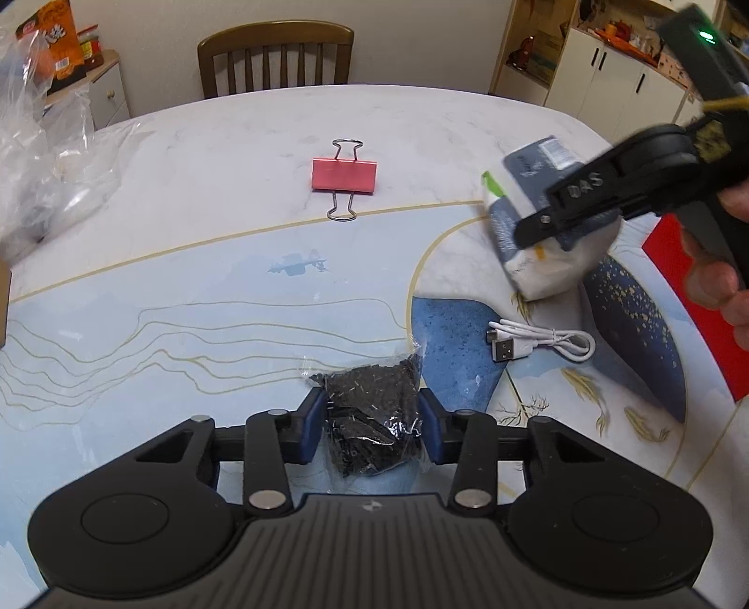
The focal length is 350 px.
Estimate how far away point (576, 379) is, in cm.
19.1
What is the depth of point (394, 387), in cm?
14.5
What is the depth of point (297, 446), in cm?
9.8
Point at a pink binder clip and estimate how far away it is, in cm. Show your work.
Pixel: (334, 174)
Endpoints: (311, 178), (375, 181)
Apparent size = √((375 - 311)² + (181 - 178)²) = 64 px
Actual size ≈ 4.9 cm
Distance from the camera = focal length · actual size / apparent size = 350 · 4.9 / 64 = 26.8 cm
